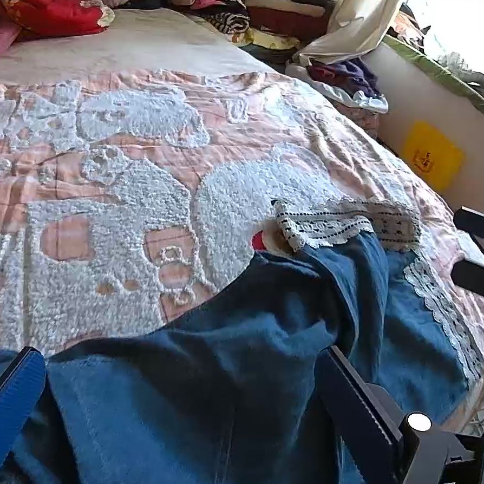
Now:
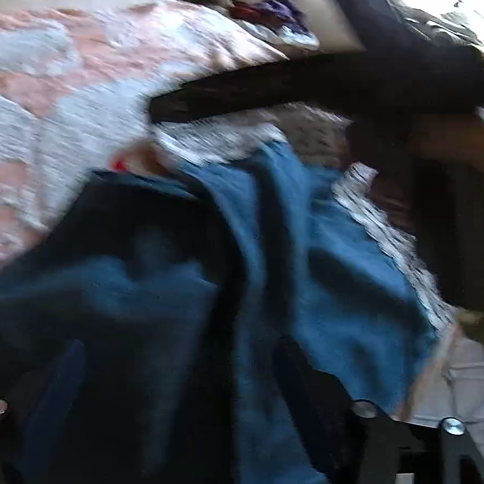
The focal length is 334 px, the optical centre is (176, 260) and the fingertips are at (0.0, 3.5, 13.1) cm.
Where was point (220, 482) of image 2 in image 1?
[327, 460]
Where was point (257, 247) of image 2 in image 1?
[356, 312]
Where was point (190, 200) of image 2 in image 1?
[318, 278]
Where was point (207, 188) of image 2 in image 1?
[327, 270]
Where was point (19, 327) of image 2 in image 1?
[225, 354]
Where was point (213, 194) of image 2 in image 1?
[331, 274]
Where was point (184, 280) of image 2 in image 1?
[319, 332]
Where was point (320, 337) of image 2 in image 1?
[389, 376]
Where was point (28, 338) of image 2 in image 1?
[230, 362]
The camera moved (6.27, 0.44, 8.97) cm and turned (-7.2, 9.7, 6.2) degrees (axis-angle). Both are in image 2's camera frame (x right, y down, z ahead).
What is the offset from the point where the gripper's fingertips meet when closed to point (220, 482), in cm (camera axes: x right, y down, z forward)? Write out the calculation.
Same point in image 1: (327, 460)
Lens distortion: too large to triangulate
Estimated depth ≈ 12.4 cm
Right of the camera ≈ 1.9 cm
Down from the camera ≈ 9.9 cm
From the fingertips = (right, down, depth) - fingertips = (1.9, 9.9, 12.4) - (0.0, 3.5, 13.1) = (1.9, 6.4, -0.7) cm
Is that point where the fingertips would close? no
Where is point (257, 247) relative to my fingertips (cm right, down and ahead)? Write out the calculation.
Same point in image 1: (356, 312)
Lens distortion: too large to triangulate
Estimated depth ≈ 18.1 cm
Right of the camera = (x - centre x) × depth / focal length = (257 - 176) × 18.1 / 334 = 4.4 cm
Down from the camera = (y - centre y) × depth / focal length = (247 - 260) × 18.1 / 334 = -0.7 cm
From the fingertips = (right, down, depth) - fingertips = (4.4, -0.7, 18.1) - (0.0, 3.5, 13.1) = (4.4, -4.2, 5.0) cm
Is that point where the fingertips would close? no
